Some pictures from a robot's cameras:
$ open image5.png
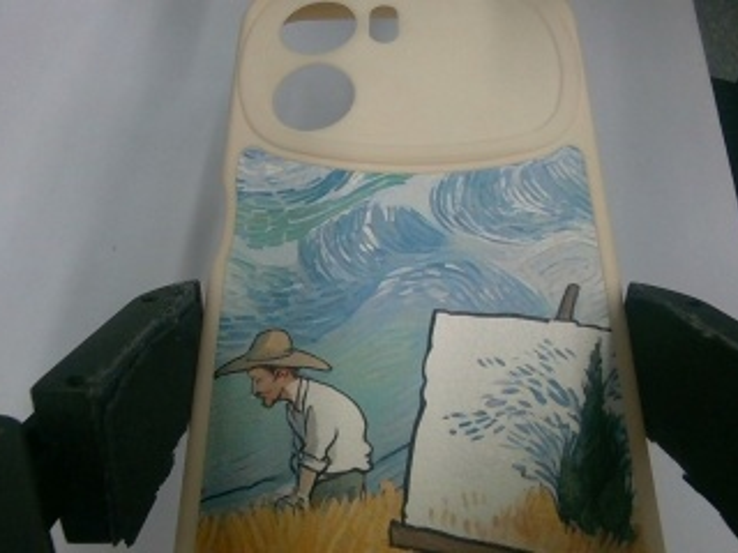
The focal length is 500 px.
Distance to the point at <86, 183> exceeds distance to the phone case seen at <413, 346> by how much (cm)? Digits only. 13.1
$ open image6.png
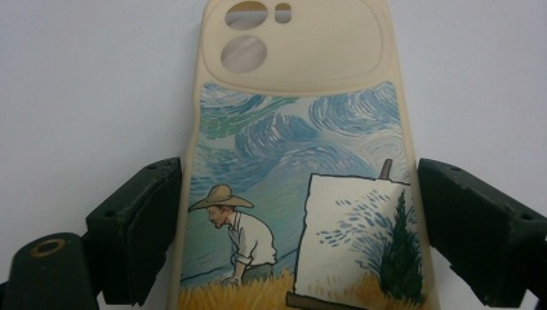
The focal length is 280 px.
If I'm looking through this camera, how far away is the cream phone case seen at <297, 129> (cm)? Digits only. 9.0
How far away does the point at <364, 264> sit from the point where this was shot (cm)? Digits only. 7.7
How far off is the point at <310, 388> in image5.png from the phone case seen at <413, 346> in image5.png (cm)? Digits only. 1.8
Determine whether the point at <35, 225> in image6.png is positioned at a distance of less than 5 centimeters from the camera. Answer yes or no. No.
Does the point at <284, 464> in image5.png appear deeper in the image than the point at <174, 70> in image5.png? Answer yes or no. No.
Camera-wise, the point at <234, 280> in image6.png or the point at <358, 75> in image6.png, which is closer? point at <234, 280> in image6.png
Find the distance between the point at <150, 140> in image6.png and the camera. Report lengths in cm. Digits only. 11.4
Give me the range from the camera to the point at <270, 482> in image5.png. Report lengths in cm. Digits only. 7.6
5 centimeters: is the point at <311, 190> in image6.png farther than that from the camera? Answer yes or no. Yes.
